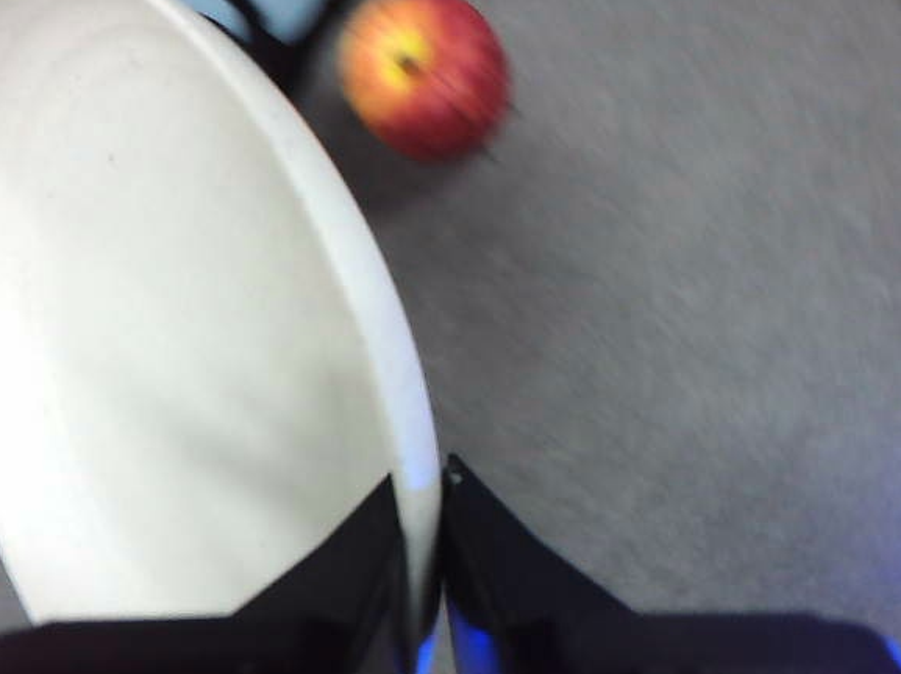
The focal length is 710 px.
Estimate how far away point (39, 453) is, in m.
0.224
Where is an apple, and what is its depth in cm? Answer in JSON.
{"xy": [423, 69], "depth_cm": 30.0}
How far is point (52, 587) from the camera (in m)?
0.217
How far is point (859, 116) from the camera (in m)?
0.297
